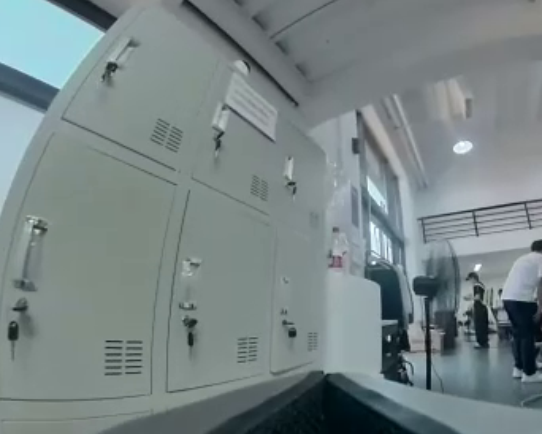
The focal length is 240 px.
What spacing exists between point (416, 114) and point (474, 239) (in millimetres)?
3493

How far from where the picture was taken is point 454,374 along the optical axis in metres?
1.912

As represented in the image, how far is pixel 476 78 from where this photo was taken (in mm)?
3175

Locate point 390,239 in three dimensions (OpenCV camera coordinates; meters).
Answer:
(2.353, 0.411, 4.337)

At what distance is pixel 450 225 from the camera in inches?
203.83

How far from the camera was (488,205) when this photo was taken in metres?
4.558

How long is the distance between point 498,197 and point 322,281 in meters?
6.529

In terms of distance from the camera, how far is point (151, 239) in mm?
461

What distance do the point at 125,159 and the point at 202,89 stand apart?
11.77 inches

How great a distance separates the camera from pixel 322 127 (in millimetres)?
2235

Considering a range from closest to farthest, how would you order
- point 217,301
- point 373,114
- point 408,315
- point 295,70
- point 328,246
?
point 217,301, point 328,246, point 295,70, point 408,315, point 373,114

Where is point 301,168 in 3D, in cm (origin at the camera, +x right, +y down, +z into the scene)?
(11.5, -18.8, 92.4)

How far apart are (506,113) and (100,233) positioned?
6.251 m

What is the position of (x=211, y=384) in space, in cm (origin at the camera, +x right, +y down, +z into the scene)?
(-14.6, 35.8, 45.4)

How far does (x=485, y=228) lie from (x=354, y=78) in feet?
18.839

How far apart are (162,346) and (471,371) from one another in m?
3.409

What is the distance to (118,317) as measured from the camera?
0.376m

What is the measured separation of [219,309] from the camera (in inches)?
20.84

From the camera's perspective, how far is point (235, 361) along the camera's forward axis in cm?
51.4

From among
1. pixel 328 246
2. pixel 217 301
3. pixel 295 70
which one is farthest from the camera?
pixel 295 70

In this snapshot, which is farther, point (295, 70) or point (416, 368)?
point (416, 368)

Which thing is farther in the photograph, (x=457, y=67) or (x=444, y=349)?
(x=444, y=349)

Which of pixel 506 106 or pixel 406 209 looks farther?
pixel 406 209
